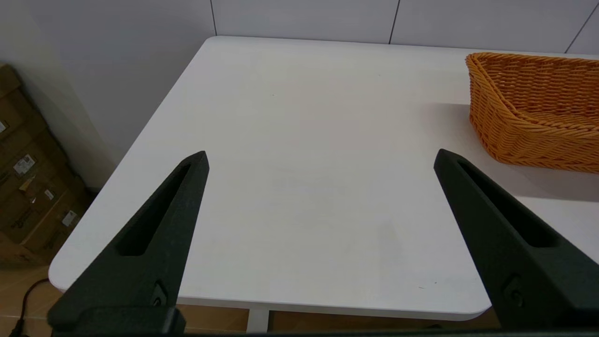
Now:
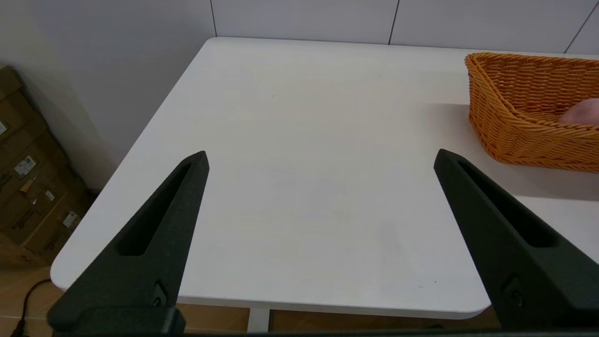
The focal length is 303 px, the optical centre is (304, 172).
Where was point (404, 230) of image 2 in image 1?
[405, 231]
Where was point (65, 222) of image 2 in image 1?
[64, 221]
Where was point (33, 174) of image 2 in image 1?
[32, 173]
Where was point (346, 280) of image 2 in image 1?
[346, 280]
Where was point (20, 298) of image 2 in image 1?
[19, 297]
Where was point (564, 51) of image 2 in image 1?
[565, 51]
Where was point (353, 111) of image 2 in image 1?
[353, 111]
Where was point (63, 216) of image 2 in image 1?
[62, 215]
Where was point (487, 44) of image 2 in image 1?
[487, 44]
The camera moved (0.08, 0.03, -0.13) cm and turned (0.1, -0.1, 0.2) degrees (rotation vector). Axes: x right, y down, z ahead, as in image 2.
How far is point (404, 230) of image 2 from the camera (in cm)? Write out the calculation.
Match in image 1: (405, 231)
Lens distortion: small
Without the rotation = (405, 231) rotated by (-0.1, 0.1, -0.2) degrees = (406, 231)
Disparity in x = 406 − 404 = 2 px, too small to triangulate
Depth ≈ 32.6 cm
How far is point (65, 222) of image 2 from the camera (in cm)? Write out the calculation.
Match in image 1: (64, 221)
Lens distortion: small
Without the rotation = (64, 221) rotated by (-0.1, 0.1, -0.2) degrees = (65, 222)
Disparity in x = 65 − 65 = 0 px, too small to triangulate
Depth ≈ 108.9 cm
